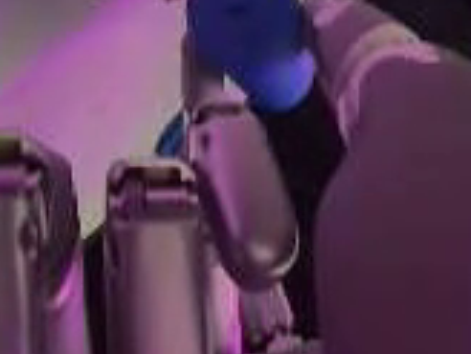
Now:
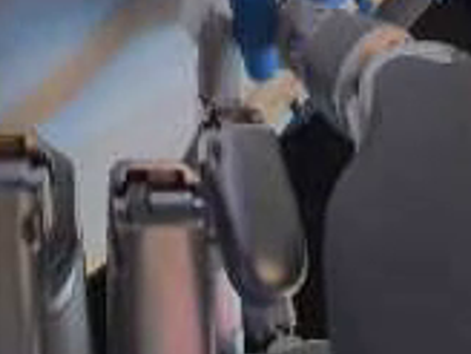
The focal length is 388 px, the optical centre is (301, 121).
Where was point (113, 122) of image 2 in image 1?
[27, 84]
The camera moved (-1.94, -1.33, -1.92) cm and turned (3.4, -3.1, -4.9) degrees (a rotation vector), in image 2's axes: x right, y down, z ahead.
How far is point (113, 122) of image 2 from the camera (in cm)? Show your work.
Match in image 1: (27, 84)
Lens distortion: too large to triangulate
Depth ≈ 16.0 cm
